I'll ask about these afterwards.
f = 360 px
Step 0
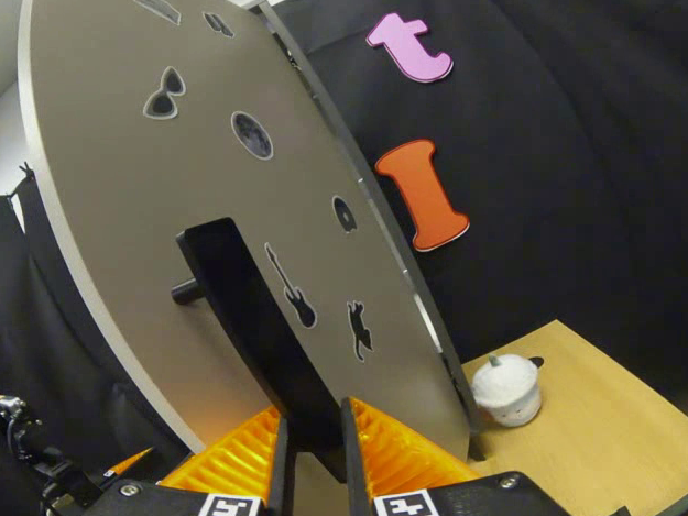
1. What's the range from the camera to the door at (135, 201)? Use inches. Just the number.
5
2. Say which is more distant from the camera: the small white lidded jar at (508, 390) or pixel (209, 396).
small white lidded jar at (508, 390)
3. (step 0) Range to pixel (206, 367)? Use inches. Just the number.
5
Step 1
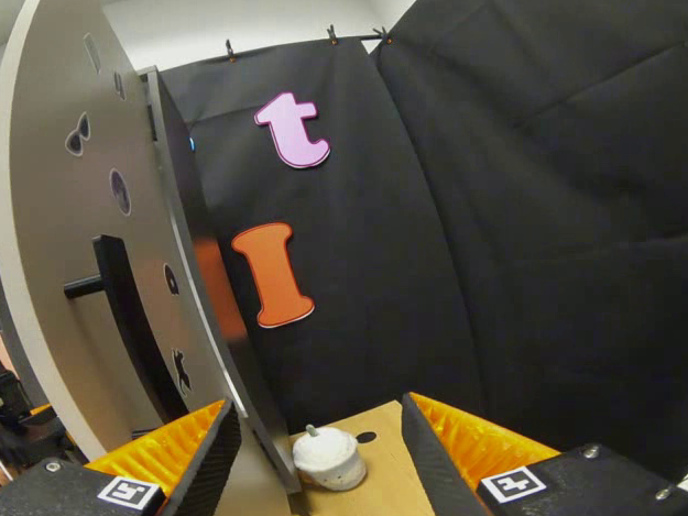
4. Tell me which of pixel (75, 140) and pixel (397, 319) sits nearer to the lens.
pixel (75, 140)
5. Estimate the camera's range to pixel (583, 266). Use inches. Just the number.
25
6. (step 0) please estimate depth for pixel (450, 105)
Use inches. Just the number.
30
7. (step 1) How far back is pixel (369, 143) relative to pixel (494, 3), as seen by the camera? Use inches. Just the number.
15
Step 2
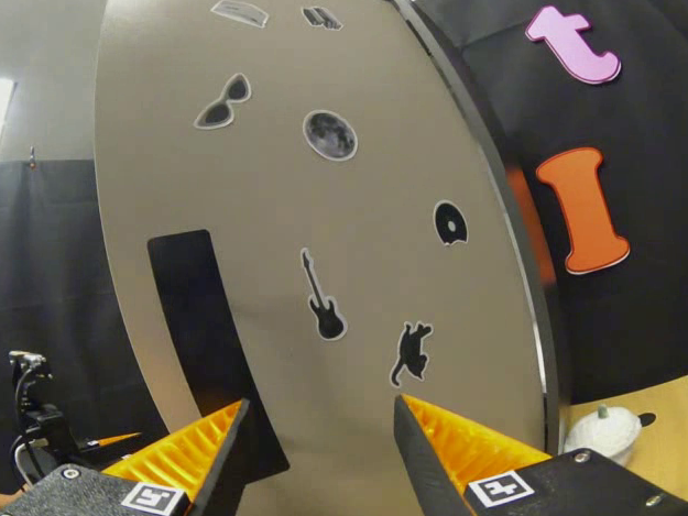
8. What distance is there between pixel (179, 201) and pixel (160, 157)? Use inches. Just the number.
1
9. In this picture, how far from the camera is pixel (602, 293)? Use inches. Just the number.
23
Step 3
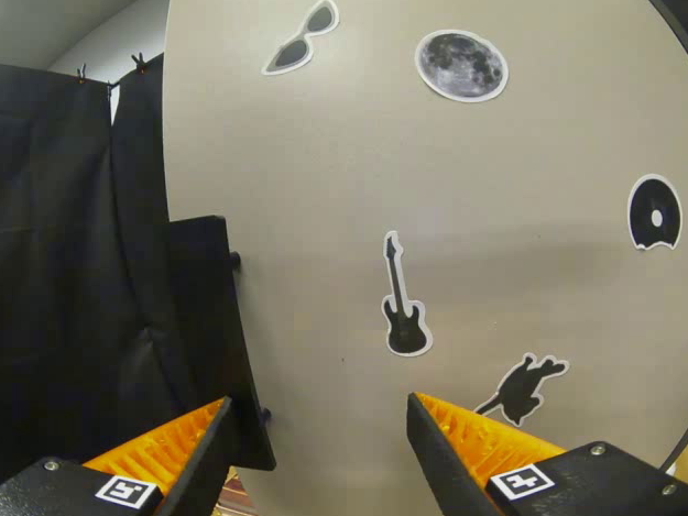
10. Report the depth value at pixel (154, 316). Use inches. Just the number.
27
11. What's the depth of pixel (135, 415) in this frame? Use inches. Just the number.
27
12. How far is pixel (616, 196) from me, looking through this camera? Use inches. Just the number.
6
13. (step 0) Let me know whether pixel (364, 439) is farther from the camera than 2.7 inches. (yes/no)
Yes.
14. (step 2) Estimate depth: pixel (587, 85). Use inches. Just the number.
21
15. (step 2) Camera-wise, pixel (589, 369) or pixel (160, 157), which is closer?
pixel (160, 157)
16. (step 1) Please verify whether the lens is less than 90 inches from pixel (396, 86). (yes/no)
Yes.
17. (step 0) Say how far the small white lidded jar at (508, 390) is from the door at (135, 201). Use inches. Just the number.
23
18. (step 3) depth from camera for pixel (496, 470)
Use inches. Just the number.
3
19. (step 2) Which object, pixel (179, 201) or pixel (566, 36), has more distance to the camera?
pixel (566, 36)
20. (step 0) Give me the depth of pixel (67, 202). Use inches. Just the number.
4
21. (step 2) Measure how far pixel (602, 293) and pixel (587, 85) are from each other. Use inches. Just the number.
20
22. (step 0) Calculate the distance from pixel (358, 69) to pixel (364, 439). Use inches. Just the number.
35
